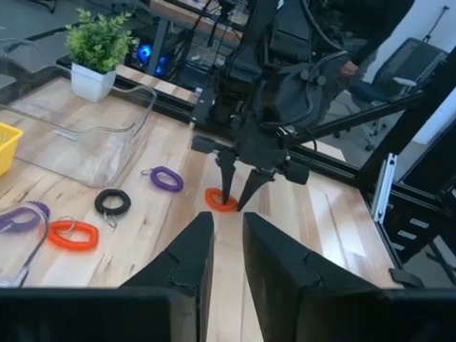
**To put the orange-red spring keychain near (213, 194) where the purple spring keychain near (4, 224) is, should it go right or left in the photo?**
left

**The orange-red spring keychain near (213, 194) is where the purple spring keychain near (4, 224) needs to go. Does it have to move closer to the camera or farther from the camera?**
farther

